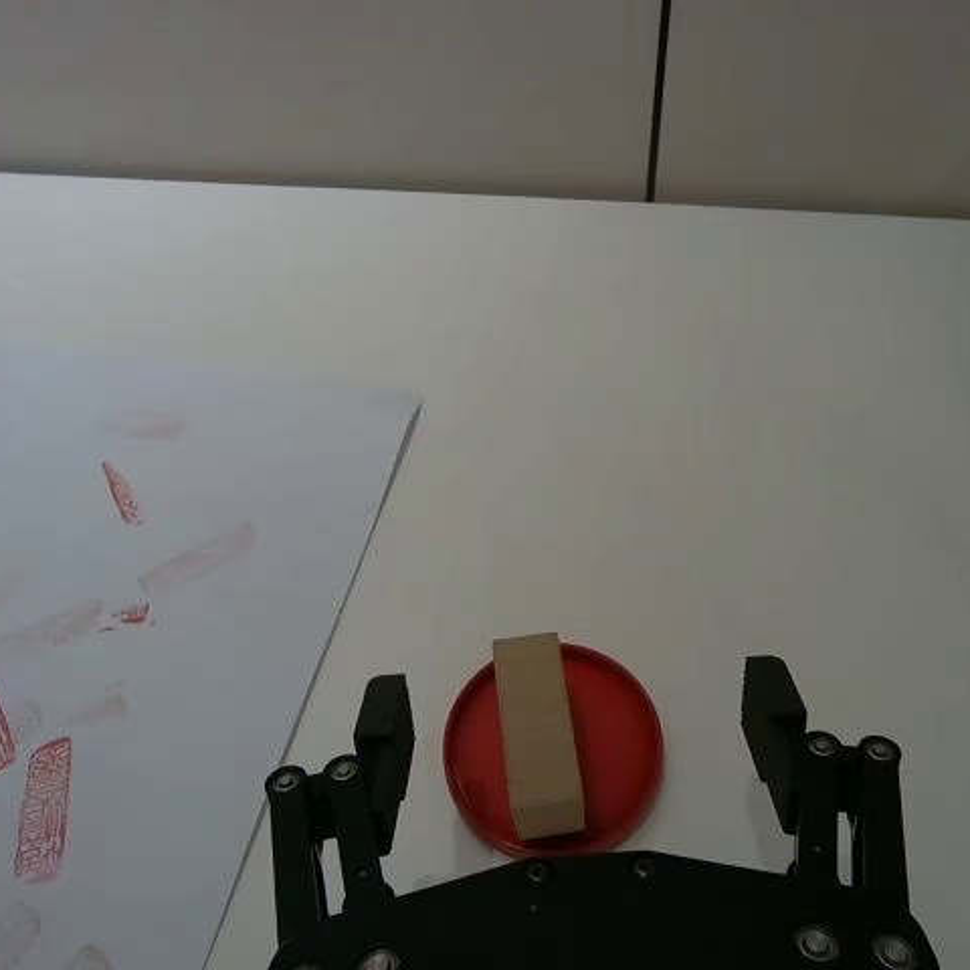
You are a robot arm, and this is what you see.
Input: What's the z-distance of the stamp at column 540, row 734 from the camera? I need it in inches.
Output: ~7.9 inches
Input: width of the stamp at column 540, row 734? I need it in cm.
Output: ~1.7 centimeters
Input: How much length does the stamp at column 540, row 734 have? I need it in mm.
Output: ~50 millimeters
